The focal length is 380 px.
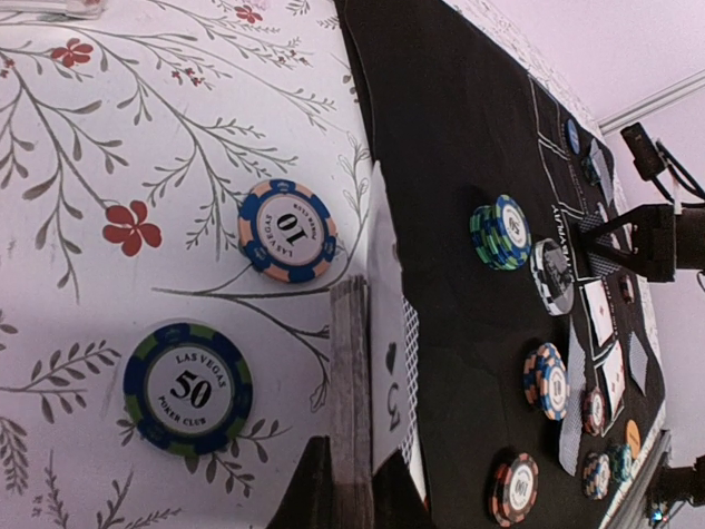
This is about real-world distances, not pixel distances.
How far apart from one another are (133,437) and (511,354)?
0.646 ft

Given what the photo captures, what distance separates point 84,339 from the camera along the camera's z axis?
8.7 cm

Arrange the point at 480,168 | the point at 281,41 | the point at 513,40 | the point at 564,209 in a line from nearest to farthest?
the point at 281,41 < the point at 480,168 < the point at 564,209 < the point at 513,40

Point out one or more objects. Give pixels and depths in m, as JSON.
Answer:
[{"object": "floral tablecloth", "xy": [130, 130], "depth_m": 0.110}, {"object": "black poker mat", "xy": [453, 130], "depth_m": 0.230}]

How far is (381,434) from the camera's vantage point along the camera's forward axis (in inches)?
2.77

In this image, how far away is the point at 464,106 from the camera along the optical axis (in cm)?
24.8

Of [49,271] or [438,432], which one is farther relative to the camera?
[438,432]

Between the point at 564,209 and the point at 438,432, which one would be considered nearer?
the point at 438,432

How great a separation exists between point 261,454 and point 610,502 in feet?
1.209

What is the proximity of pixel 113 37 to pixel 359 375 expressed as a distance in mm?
152

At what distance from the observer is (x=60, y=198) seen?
3.56 inches

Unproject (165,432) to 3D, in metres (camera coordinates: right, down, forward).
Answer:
(-0.053, 0.048, 0.092)

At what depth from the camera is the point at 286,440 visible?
0.378 ft

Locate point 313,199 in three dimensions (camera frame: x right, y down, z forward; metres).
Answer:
(-0.015, -0.025, 0.147)

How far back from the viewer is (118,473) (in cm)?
8.1

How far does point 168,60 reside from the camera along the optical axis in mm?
125

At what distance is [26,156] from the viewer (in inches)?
3.34

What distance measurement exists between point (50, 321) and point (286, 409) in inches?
3.11
